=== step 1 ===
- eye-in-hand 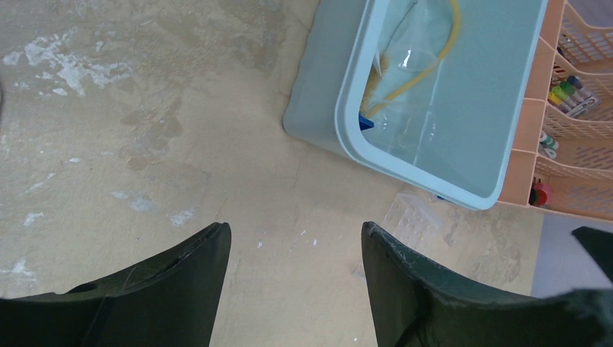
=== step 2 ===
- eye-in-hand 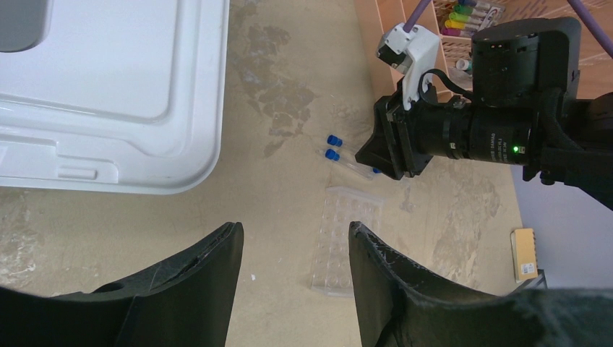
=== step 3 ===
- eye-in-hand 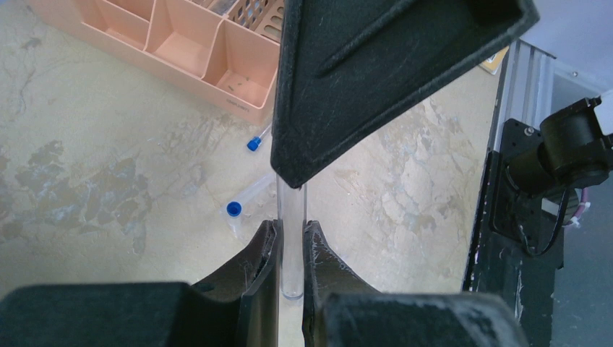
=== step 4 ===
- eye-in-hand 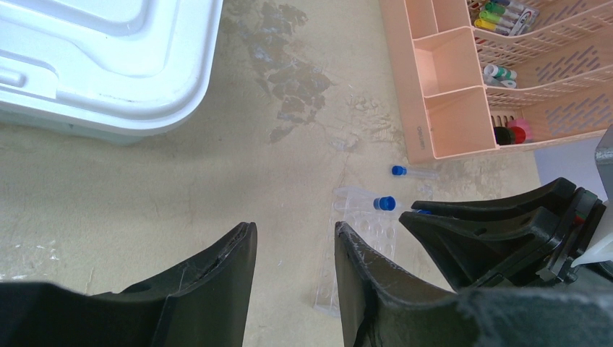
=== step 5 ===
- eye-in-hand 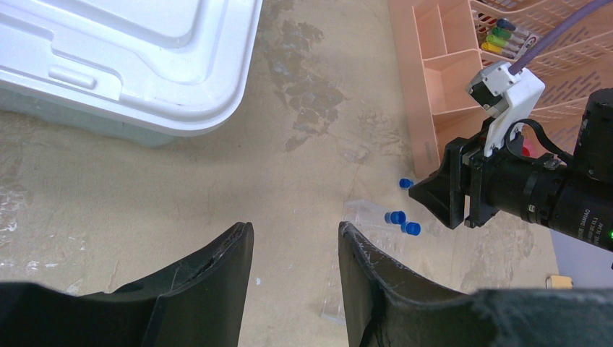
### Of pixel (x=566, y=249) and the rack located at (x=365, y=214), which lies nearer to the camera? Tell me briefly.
The rack located at (x=365, y=214).

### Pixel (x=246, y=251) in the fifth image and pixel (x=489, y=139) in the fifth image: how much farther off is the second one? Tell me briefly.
My estimate is 147 millimetres.

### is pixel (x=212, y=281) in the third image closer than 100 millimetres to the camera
Yes

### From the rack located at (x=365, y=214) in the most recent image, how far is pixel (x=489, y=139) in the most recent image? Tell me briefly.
165 millimetres or so.

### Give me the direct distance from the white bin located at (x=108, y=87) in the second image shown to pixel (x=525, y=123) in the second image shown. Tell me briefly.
302 millimetres or so.

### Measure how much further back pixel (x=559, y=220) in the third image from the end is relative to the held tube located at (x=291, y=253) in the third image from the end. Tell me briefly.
by 214 millimetres

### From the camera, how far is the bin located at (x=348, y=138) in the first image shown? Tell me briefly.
The depth is 205 millimetres.

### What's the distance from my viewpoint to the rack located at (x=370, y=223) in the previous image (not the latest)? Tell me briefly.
Depth: 380 millimetres.

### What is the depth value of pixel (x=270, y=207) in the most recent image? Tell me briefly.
Maybe 325 millimetres.

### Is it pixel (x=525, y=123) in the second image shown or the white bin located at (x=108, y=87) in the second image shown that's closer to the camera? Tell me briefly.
Closer: the white bin located at (x=108, y=87) in the second image shown

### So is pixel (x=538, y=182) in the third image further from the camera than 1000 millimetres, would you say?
No

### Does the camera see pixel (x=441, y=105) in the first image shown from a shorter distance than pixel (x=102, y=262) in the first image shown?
No

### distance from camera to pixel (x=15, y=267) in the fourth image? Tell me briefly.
214 millimetres from the camera.

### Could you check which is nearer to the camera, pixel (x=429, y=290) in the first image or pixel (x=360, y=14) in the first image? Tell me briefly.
Pretty sure it's pixel (x=429, y=290) in the first image.

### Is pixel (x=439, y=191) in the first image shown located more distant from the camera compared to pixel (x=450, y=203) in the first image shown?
No

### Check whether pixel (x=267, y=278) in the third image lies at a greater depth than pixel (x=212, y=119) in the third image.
No

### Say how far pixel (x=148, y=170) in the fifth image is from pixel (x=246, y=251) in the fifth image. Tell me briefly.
That's roughly 188 millimetres.

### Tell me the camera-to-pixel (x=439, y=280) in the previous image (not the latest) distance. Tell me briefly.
I'd say 429 millimetres.

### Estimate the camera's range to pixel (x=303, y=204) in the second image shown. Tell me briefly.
Close to 396 millimetres.

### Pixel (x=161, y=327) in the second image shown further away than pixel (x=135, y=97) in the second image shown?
No

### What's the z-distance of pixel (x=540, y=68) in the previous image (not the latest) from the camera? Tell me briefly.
Close to 552 millimetres.

